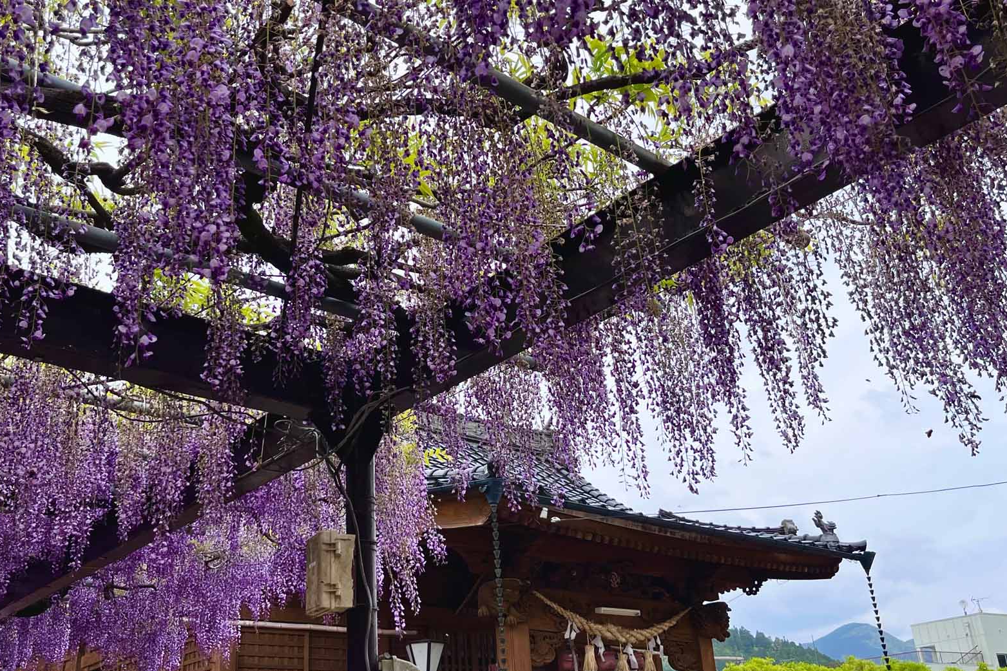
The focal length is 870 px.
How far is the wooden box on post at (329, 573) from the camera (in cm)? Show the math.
Endpoints: (329, 530), (328, 614)
True size ≈ 33.2 cm
Apparent size = √((329 − 328)² + (614 − 530)²) = 84 px
Distance = focal length × true size ÷ apparent size = 870 × 33.2 ÷ 84 = 343.9 cm
